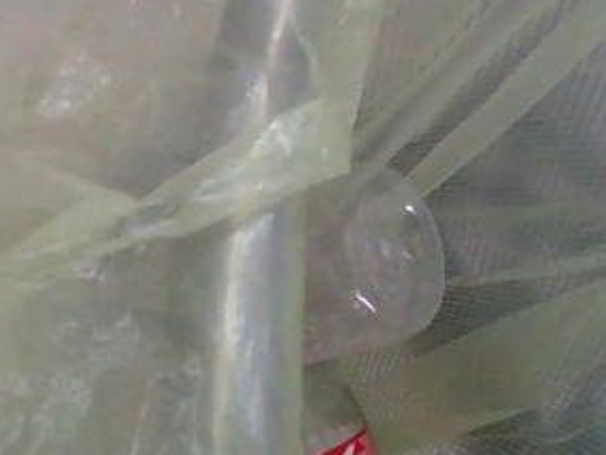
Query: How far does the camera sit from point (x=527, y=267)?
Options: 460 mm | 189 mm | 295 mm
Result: 295 mm
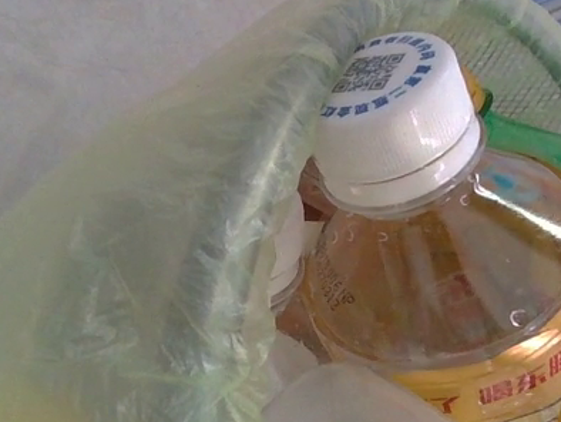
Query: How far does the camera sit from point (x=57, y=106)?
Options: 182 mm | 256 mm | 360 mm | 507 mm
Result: 360 mm
